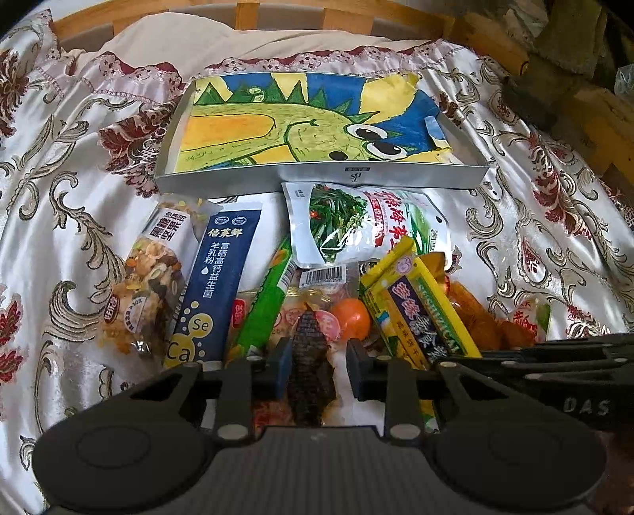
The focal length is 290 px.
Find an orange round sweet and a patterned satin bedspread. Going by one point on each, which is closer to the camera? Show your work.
Orange round sweet: pixel (353, 317), depth ≈ 19.9 cm
Patterned satin bedspread: pixel (542, 227), depth ≈ 32.1 cm
Compare the depths: 19.9 < 32.1
Closer: orange round sweet
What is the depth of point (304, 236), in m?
0.217
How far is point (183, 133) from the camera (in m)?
0.309
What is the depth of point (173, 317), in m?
0.174
